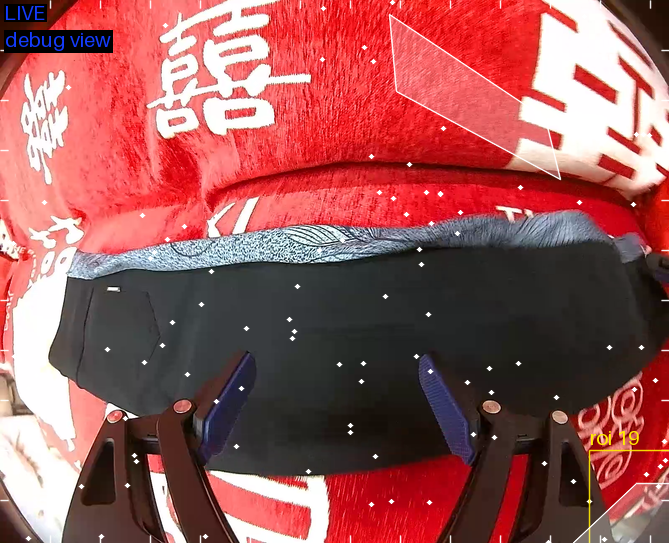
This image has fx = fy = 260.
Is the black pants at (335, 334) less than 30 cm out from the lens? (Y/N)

Y

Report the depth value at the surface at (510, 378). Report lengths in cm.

14.2

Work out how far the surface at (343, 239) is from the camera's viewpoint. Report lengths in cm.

19.3

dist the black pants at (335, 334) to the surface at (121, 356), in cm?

23.8

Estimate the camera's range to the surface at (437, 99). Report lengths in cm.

14.4

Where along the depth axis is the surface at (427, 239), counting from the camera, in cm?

18.8

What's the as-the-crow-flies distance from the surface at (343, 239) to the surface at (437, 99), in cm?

13.4

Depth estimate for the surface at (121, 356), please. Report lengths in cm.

19.8

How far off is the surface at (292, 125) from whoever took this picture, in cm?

17.9

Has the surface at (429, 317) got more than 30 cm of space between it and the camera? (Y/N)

N

